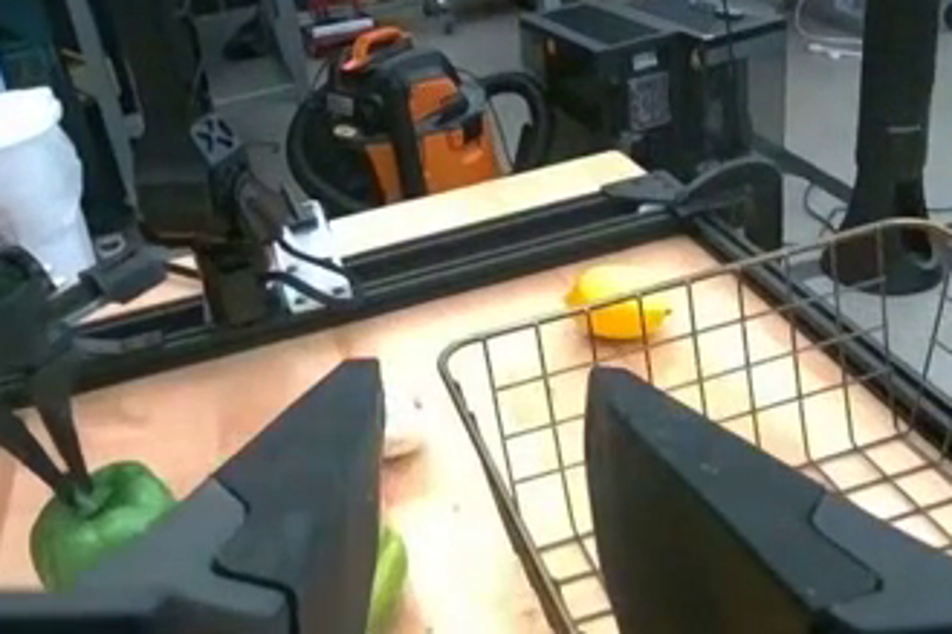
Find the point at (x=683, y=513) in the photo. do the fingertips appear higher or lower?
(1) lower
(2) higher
(2) higher

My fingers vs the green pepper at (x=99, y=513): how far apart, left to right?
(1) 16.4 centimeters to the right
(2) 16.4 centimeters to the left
(2) 16.4 centimeters to the left

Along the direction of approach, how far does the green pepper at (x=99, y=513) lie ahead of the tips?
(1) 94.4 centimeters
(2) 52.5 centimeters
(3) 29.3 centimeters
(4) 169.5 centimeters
(3) 29.3 centimeters

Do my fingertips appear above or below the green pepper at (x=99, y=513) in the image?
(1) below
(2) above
(2) above

